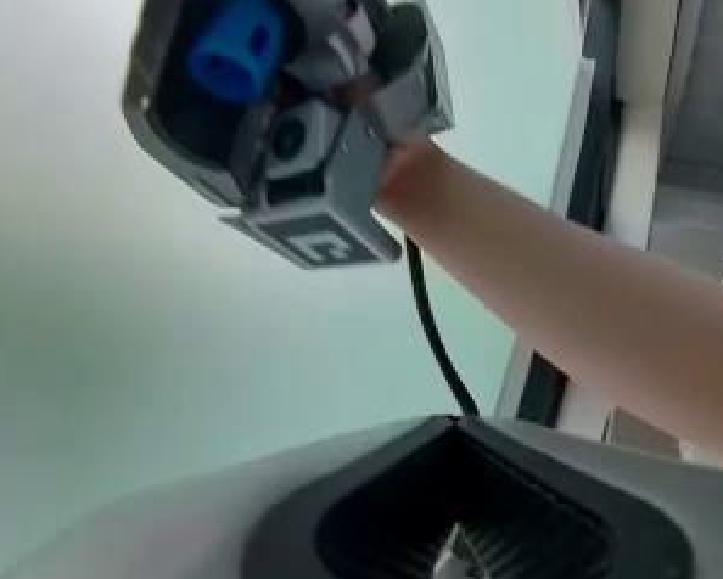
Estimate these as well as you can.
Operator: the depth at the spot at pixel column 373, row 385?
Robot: 16.0 in, roughly.
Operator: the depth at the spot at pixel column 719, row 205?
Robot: 82.3 in, roughly.
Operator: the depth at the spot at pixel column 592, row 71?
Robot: 34.2 in, roughly.
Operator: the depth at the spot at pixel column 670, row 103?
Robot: 58.8 in, roughly.
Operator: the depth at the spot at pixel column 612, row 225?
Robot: 61.7 in, roughly.
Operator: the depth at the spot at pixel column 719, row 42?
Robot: 41.0 in, roughly.
